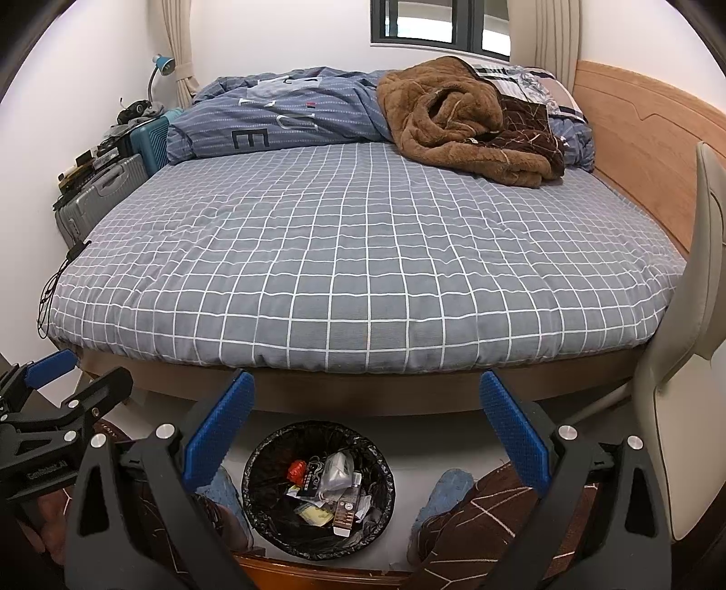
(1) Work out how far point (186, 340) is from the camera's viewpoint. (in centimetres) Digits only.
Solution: 33.7
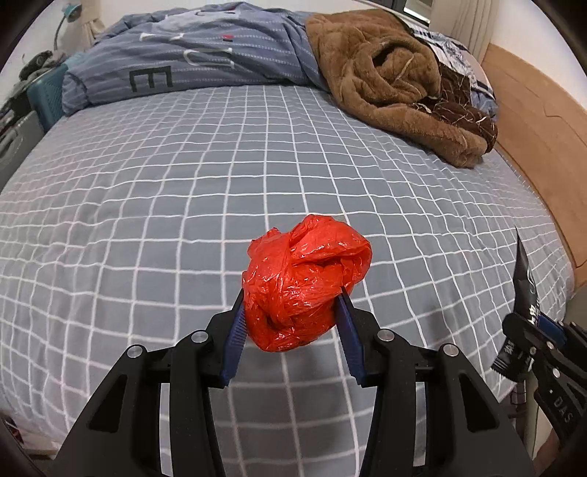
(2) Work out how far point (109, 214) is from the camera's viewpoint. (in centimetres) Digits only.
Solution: 23.1
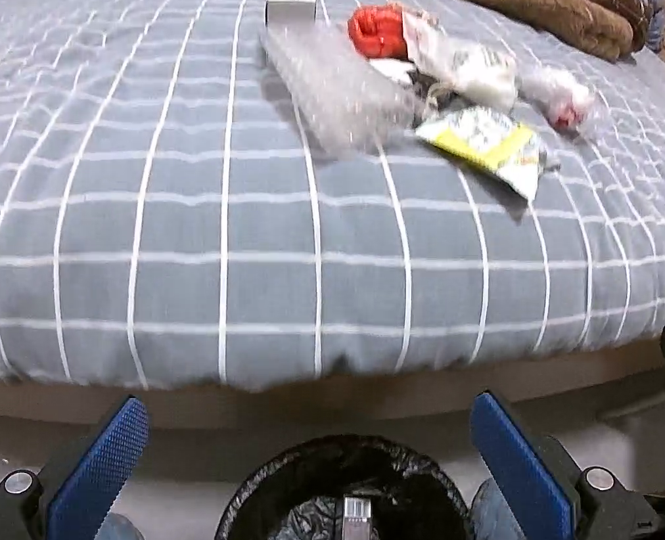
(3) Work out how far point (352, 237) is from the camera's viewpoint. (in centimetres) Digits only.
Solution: 21.6
